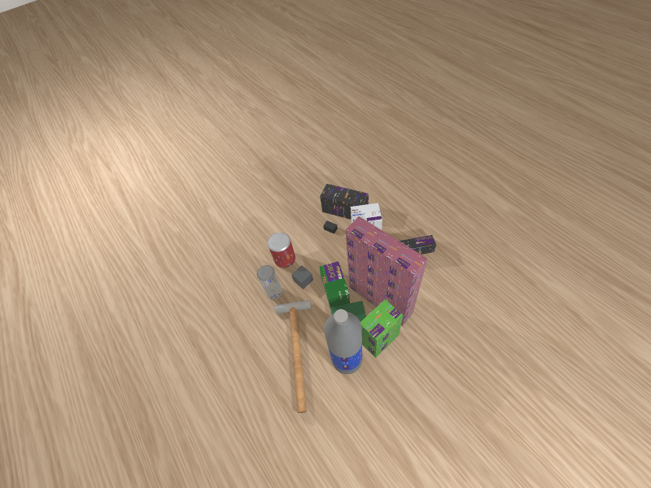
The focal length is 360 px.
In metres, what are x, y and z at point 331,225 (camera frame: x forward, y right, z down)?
(1.271, 0.021, -0.064)

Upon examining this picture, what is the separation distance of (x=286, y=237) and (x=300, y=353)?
14.18 inches

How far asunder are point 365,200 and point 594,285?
74.0 centimetres

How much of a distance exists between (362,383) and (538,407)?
0.447 meters

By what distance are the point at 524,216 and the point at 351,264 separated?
0.672 metres

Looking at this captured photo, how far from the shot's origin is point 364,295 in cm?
111.3

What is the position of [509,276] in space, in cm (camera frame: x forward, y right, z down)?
(113.1, 57.5, 10.0)

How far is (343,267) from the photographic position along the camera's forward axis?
3.947 ft

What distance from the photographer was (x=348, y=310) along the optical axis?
3.564 feet

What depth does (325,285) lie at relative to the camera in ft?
3.567

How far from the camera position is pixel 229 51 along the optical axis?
205.8 centimetres

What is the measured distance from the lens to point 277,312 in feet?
3.656

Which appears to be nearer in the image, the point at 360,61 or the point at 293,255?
the point at 293,255

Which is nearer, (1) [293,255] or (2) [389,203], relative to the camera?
(1) [293,255]

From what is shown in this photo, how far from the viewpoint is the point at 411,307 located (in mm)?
1012

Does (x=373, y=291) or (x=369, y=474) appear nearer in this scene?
(x=369, y=474)

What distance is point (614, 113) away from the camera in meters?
1.494
